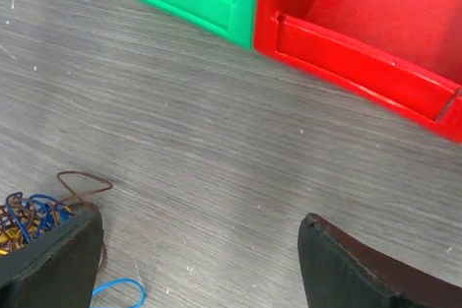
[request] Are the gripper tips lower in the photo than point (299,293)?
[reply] no
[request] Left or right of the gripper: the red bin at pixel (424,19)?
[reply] right
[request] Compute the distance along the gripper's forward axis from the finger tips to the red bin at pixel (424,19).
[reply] 13.3 centimetres
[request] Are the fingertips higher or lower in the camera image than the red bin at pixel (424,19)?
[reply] lower
